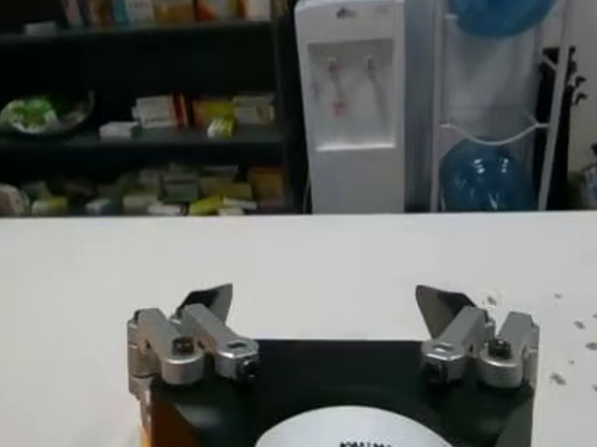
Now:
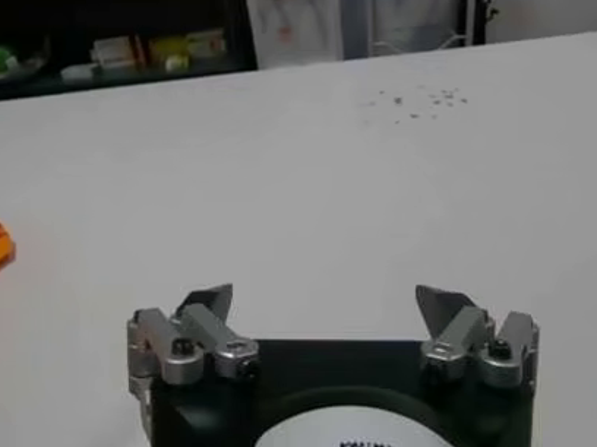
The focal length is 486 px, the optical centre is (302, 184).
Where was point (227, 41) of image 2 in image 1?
[276, 109]
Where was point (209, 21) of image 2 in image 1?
[259, 83]
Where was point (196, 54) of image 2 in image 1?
[242, 120]
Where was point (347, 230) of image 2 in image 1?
out of view
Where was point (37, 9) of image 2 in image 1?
[84, 62]
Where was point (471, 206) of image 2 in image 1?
out of view
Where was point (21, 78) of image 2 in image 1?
[58, 132]
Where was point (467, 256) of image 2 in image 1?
out of view
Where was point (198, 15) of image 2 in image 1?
[248, 78]
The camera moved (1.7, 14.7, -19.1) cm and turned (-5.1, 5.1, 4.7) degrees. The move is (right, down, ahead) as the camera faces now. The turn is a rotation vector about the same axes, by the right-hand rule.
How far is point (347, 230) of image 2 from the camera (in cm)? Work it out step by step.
Match in image 1: out of view, so can't triangulate
Depth by eye ≈ 35.7 cm
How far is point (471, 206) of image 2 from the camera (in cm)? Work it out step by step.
Match in image 1: out of view, so can't triangulate
Depth by eye ≈ 36.2 cm
